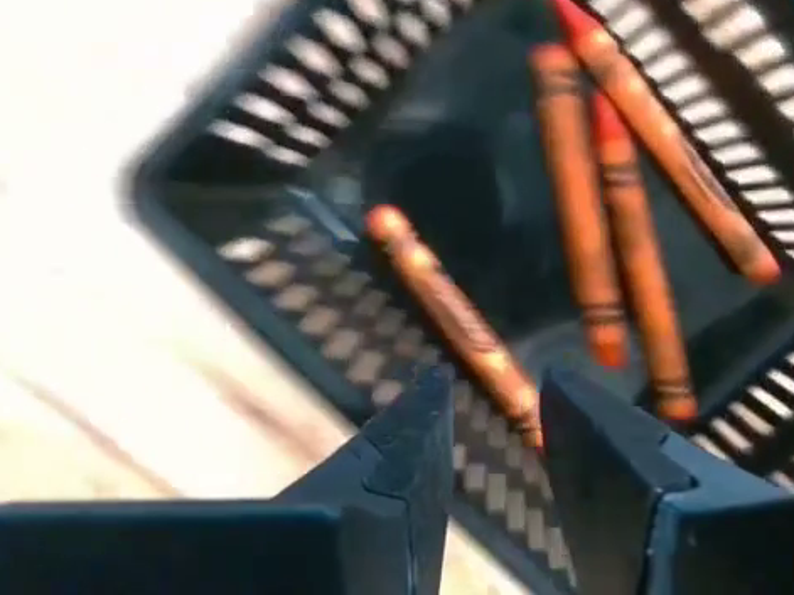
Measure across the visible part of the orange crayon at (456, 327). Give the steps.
Physical size: about 1.3 cm
Edges: (440, 340), (478, 311)
Apparent size = sqrt((478 - 440)^2 + (340 - 311)^2) = 48 px
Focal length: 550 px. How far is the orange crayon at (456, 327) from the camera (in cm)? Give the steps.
Depth = focal length * physical size / apparent size = 550 * 1.3 / 48 = 14.9 cm
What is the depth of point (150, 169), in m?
0.093
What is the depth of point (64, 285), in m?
0.151
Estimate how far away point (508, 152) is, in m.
0.145
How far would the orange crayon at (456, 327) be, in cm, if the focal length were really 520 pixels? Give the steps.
Depth = focal length * physical size / apparent size = 520 * 1.3 / 48 = 14.1 cm
